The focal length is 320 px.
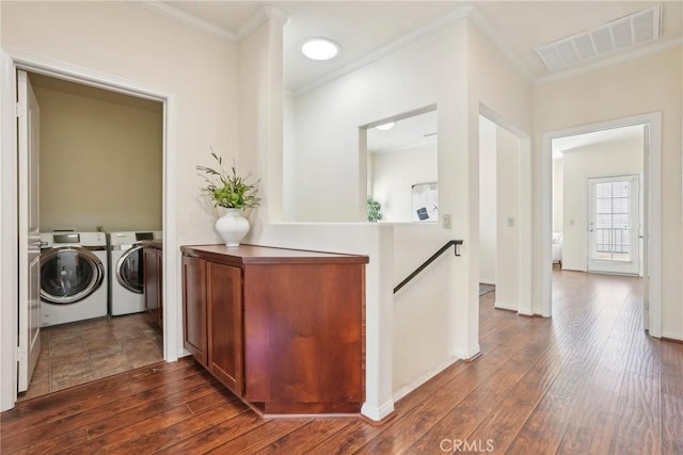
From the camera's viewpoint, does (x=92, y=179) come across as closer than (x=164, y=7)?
No

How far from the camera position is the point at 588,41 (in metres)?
2.93

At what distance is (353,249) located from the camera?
1782 millimetres

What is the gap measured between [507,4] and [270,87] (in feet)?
6.36

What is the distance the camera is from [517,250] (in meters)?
3.88

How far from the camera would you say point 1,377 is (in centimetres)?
181

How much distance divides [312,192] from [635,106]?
11.2 ft

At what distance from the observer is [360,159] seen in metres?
3.54

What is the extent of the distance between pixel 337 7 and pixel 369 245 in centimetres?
200

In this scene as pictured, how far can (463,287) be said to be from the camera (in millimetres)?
2545

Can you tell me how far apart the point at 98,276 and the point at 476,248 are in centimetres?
377

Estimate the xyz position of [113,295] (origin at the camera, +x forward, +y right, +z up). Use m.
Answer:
(3.52, -2.49, -0.75)

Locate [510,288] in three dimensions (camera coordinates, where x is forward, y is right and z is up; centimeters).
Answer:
(394, 207, -75)

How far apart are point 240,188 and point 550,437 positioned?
95.3 inches

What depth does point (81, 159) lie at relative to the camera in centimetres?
379

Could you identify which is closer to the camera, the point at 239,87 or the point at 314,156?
the point at 239,87

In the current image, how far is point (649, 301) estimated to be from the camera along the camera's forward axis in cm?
306

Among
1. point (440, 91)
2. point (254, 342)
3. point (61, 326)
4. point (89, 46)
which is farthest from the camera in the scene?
point (61, 326)

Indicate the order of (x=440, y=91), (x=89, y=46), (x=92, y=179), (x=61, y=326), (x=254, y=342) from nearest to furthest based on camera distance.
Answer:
1. (x=254, y=342)
2. (x=89, y=46)
3. (x=440, y=91)
4. (x=61, y=326)
5. (x=92, y=179)

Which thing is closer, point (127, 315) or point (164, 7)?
point (164, 7)

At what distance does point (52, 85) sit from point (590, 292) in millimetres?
7507

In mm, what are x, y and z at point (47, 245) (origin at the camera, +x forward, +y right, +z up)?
(3129, -2860, -177)

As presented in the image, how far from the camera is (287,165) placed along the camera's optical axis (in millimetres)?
4188
